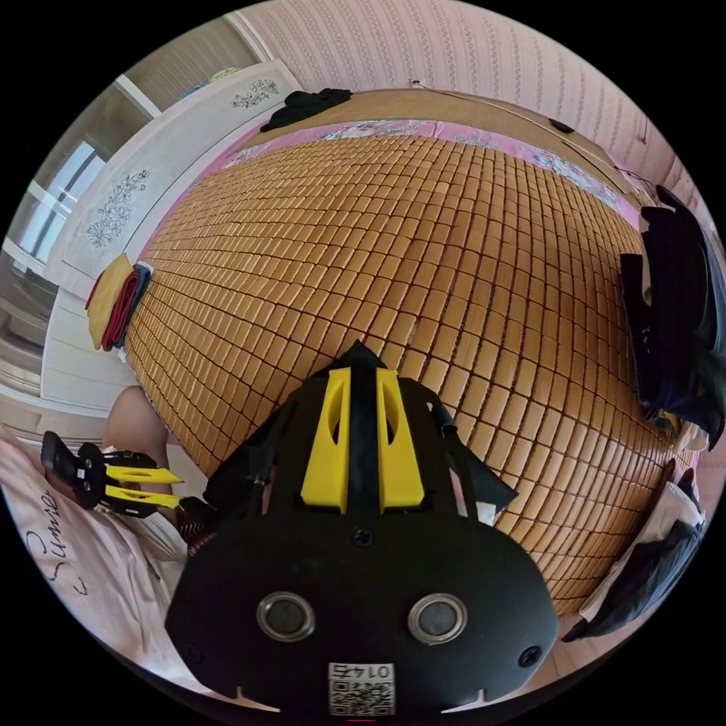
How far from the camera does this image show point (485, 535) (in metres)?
0.041

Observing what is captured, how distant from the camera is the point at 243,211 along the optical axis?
34.4 cm

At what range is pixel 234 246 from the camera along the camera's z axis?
0.319 metres

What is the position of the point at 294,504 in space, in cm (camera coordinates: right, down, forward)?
(-2.1, 4.0, 5.5)

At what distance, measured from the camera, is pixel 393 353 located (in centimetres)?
20.9

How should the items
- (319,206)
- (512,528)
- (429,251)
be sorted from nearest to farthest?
(512,528), (429,251), (319,206)

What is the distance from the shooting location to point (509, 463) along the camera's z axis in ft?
0.536

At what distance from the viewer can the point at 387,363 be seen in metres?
0.208

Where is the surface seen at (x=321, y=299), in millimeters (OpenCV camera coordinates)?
(-52, -86, 246)

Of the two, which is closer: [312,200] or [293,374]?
[293,374]

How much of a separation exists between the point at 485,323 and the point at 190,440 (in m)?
0.421

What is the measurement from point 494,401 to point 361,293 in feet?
0.598

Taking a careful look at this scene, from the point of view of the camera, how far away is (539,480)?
0.151 meters

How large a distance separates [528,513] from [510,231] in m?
0.341

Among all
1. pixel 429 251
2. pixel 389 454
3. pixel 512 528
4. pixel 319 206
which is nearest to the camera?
pixel 389 454

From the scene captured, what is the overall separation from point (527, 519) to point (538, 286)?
10.20 inches

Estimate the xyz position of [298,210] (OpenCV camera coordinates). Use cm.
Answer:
(-11.6, -28.0, 30.1)

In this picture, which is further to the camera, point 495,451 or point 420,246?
point 420,246

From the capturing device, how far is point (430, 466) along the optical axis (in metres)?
0.066

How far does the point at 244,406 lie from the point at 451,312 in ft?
0.864

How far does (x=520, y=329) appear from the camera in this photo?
7.33 inches

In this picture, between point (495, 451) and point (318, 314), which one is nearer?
point (495, 451)

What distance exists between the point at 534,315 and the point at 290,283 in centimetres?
30.8
